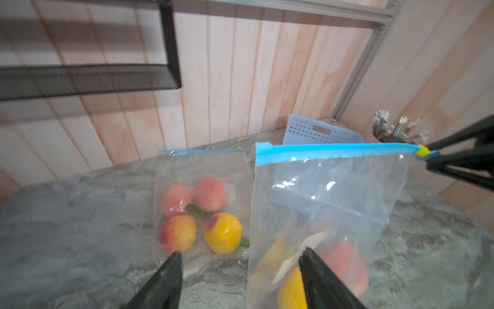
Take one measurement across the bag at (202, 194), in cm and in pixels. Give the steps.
Real span ≈ 30.8 cm
Edges: (201, 267), (204, 150)
Span in pixels = √((204 - 201)² + (267 - 150)²) = 117 px
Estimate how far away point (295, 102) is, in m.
0.66
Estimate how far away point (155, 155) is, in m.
0.49
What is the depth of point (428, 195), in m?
0.53
